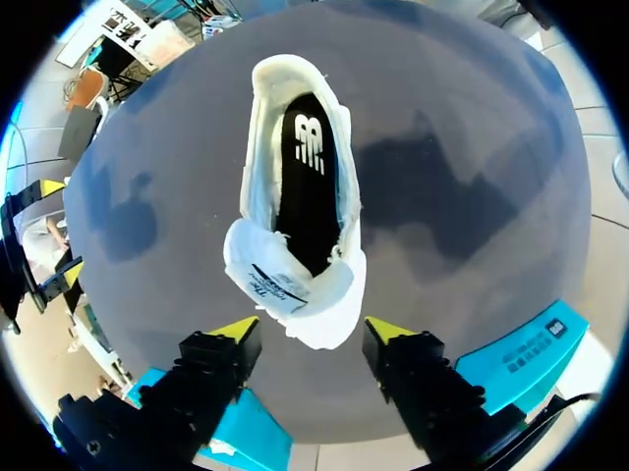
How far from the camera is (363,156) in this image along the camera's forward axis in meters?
0.21

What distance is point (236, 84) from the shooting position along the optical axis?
0.20 m

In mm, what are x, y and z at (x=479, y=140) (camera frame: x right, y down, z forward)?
(221, -132, 186)

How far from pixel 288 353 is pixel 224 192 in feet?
0.83

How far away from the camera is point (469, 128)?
184 millimetres

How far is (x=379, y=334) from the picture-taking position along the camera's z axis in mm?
92

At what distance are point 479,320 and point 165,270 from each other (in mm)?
528

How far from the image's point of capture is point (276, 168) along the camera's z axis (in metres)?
0.19

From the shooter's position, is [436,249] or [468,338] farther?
[468,338]

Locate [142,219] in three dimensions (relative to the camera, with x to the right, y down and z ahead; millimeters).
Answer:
(-290, -36, 266)

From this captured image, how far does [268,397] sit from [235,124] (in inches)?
18.99

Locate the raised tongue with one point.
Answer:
(295, 295)

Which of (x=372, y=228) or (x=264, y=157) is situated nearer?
(x=264, y=157)

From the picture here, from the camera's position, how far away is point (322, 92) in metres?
0.12

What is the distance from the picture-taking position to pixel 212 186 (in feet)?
0.79

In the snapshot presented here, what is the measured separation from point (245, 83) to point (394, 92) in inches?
7.42

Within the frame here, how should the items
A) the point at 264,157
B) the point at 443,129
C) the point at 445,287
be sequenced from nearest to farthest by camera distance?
1. the point at 264,157
2. the point at 443,129
3. the point at 445,287

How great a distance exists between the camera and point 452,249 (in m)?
0.22
